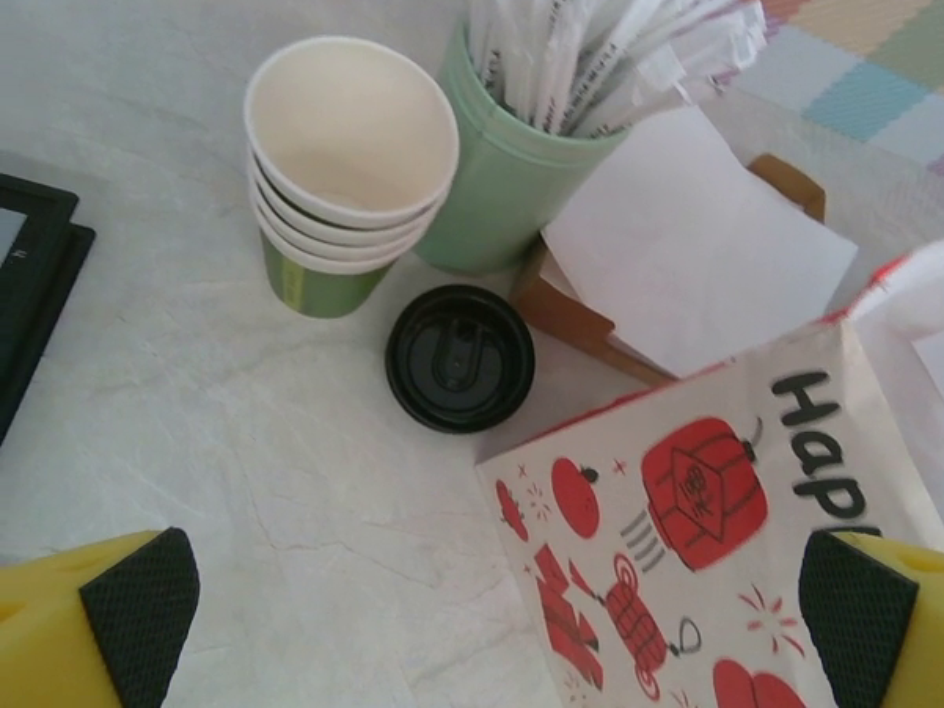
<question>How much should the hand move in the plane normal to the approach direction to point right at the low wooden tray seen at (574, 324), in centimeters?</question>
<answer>right 5.3; down 10.2</answer>
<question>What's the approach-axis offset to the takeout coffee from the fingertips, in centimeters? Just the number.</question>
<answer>27.2</answer>
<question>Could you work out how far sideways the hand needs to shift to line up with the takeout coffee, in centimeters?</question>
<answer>left 2.1</answer>
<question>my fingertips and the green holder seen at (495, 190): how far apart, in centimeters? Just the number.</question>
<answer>26.5</answer>
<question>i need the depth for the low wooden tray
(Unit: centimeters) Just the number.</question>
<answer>41.0</answer>
